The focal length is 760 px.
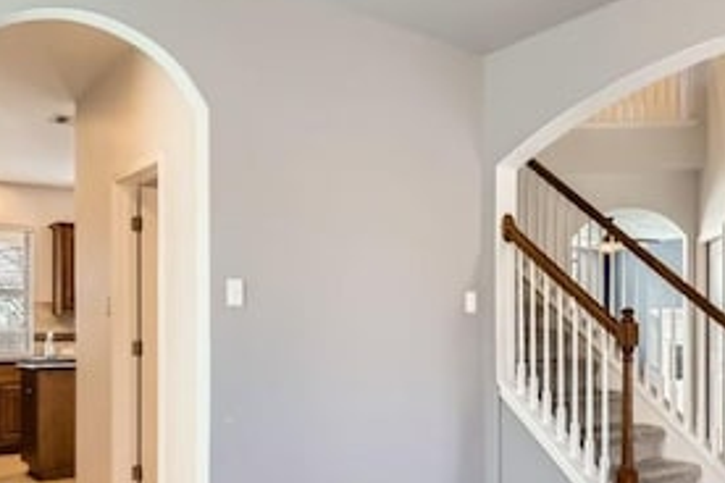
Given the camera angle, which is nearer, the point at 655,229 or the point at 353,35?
the point at 353,35

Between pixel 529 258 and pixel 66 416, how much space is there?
419 centimetres

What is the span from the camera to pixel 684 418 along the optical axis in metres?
4.51

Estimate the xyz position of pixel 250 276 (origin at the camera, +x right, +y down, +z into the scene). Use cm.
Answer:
(-50, 18, 360)

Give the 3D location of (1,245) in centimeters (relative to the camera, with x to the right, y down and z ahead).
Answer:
(-388, 11, 890)

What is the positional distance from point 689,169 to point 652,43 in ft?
14.0

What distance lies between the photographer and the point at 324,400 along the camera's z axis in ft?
12.3

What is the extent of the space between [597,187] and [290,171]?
506 cm

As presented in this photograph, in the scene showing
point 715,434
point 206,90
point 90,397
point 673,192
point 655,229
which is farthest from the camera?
point 655,229

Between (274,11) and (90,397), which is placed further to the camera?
(90,397)

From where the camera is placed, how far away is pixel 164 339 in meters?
4.21

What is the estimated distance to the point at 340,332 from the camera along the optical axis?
3.82m

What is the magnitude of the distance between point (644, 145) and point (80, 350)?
5421 mm

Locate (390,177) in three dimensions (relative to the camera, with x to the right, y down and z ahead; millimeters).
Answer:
(164, -322, 4109)

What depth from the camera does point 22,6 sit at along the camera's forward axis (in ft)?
10.5

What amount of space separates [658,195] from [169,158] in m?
5.51

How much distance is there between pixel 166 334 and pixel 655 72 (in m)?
2.83

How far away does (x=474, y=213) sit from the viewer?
4.44m

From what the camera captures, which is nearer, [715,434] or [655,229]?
[715,434]

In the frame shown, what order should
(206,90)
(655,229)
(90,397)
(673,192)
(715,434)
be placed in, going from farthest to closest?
(655,229) > (673,192) > (90,397) > (715,434) > (206,90)

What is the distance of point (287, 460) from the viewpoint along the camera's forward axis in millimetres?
3586

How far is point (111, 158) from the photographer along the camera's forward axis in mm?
5047

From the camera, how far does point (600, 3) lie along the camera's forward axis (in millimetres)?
3847
